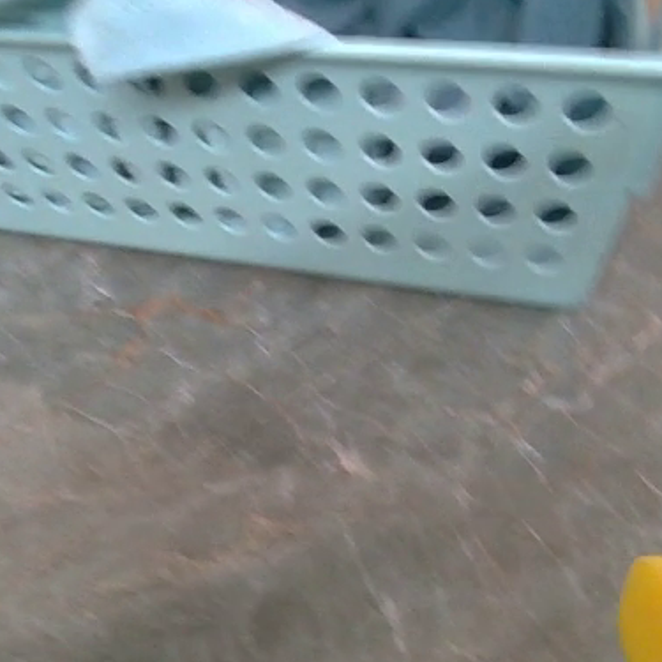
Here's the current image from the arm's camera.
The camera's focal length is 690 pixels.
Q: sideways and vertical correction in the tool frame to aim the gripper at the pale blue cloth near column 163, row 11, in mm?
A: The alignment correction needed for the pale blue cloth near column 163, row 11 in the tool frame is 23 mm left and 70 mm up.
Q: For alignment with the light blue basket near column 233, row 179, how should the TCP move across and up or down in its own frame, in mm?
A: To center the light blue basket near column 233, row 179 on the tool axis, the gripper moves 12 mm left and 26 mm up.
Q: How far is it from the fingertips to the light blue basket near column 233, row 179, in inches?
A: 5.1 in in a straight line.
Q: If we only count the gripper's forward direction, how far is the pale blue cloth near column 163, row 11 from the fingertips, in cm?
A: Roughly 8.9 cm.
